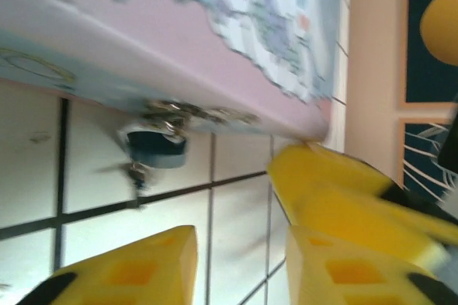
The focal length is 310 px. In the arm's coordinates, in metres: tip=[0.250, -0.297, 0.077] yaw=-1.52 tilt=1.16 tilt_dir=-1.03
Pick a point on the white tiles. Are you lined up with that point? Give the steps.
White tiles: pixel (21, 174)
Where the gripper would land, going straight down: (96, 212)
Gap right in the picture ≈ -0.028 m
Gap up in the picture ≈ 0.019 m
Picture right, in the arm's axes = (cos(yaw), sin(yaw)) = (cos(-1.52), sin(-1.52)) = (0.051, -0.999)
Picture up, in the arm's axes = (-sin(yaw), cos(yaw)) = (0.999, 0.051)
Move = gap right × picture right + gap up × picture up = -0.028 × (0.051, -0.999) + 0.019 × (0.999, 0.051) = (0.018, 0.029) m
Goal = tip + move = (0.250, -0.297) + (0.018, 0.029) = (0.268, -0.268) m
Distance to move = √(0.018² + 0.029²) = 0.034 m
Lined up (within 0.02 m)? 0.034 ≥ 0.02, so no
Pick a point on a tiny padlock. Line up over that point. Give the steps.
Tiny padlock: pixel (154, 143)
Where the gripper would land, going straight down: (96, 212)
Gap right in the picture ≈ 0.014 m
Gap up in the picture ≈ 0.027 m
Picture right, in the arm's axes = (cos(yaw), sin(yaw)) = (cos(-1.52), sin(-1.52)) = (0.051, -0.999)
Picture up, in the arm's axes = (-sin(yaw), cos(yaw)) = (0.999, 0.051)
Move = gap right × picture right + gap up × picture up = 0.014 × (0.051, -0.999) + 0.027 × (0.999, 0.051) = (0.028, -0.013) m
Goal = tip + move = (0.250, -0.297) + (0.028, -0.013) = (0.278, -0.310) m
Distance to move = √(0.028² + (-0.013)²) = 0.031 m
Lined up already (within 0.02 m)? 0.031 ≥ 0.02, so no
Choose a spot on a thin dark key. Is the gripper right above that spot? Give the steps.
Thin dark key: pixel (136, 170)
Where the gripper would land, going straight down: (96, 212)
Gap right in the picture ≈ 0.021 m
Gap up in the picture ≈ 0.014 m
Picture right, in the arm's axes = (cos(yaw), sin(yaw)) = (cos(-1.52), sin(-1.52)) = (0.051, -0.999)
Picture up, in the arm's axes = (-sin(yaw), cos(yaw)) = (0.999, 0.051)
Move = gap right × picture right + gap up × picture up = 0.021 × (0.051, -0.999) + 0.014 × (0.999, 0.051) = (0.015, -0.020) m
Goal = tip + move = (0.250, -0.297) + (0.015, -0.020) = (0.265, -0.317) m
Distance to move = √(0.015² + (-0.020)²) = 0.025 m
Lined up (within 0.02 m)? 0.025 ≥ 0.02, so no
